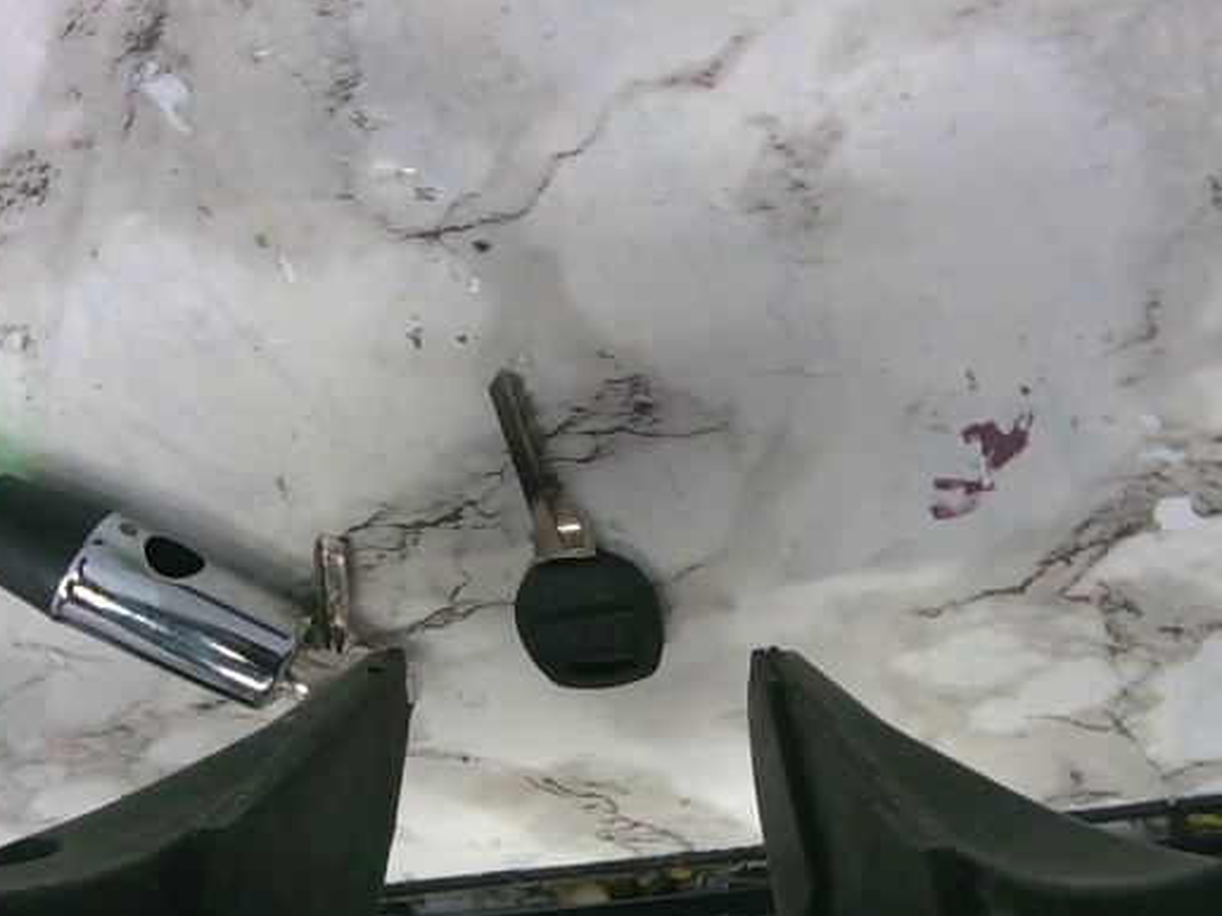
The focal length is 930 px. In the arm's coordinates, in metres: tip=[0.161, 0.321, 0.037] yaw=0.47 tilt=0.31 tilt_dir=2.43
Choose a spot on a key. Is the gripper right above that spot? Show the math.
Key: at (582, 618)
Spot straight below the gripper: (603, 599)
Offset right in the picture ≈ -0.005 m
Offset up in the picture ≈ -0.004 m
Picture right, in the arm's axes = (cos(yaw), sin(yaw)) = (cos(0.47), sin(0.47)) = (0.892, 0.453)
Picture up, in the arm's axes = (-sin(yaw), cos(yaw)) = (-0.453, 0.892)
Move = offset right × picture right + offset up × picture up = -0.005 × (0.892, 0.453) + (-0.004) × (-0.453, 0.892) = (-0.003, -0.006) m
New position = tip + move = (0.161, 0.321) + (-0.003, -0.006) = (0.158, 0.315) m
Distance to move = √((-0.003)² + (-0.006)²) = 0.007 m
Lined up (within 0.02 m)? 0.007 < 0.02, so yes
